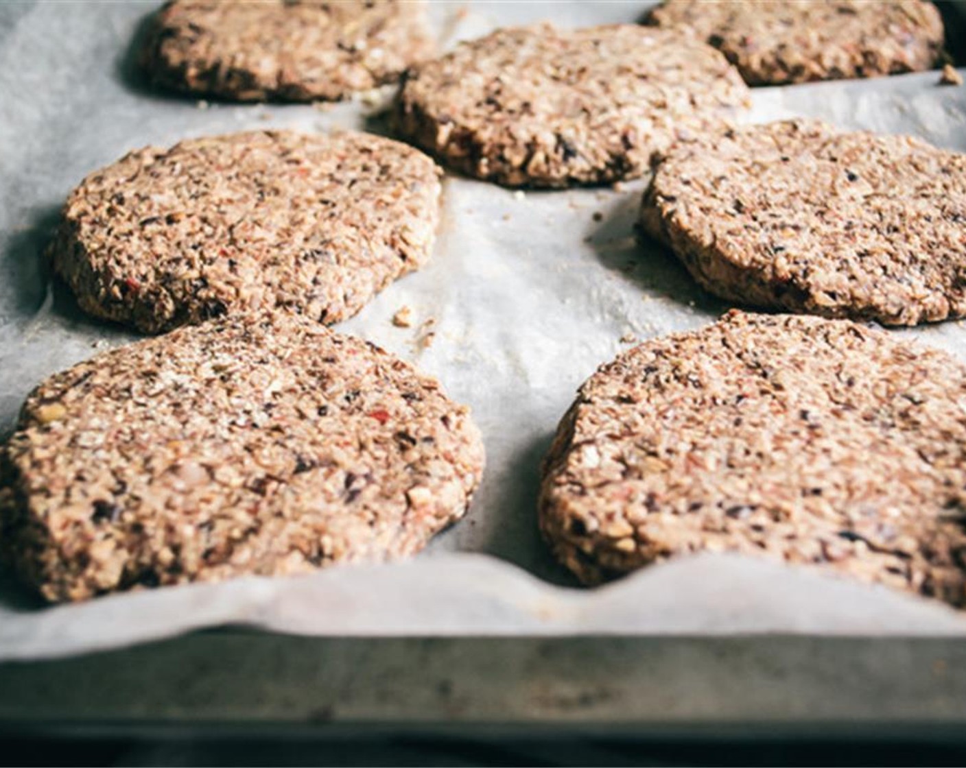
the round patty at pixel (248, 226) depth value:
37.6 centimeters.
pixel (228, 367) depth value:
33.6 centimeters.
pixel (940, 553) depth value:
29.2 centimeters.
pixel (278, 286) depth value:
36.6 centimeters.
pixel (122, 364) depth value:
33.9 centimeters.
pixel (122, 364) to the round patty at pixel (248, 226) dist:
5.5 centimeters.
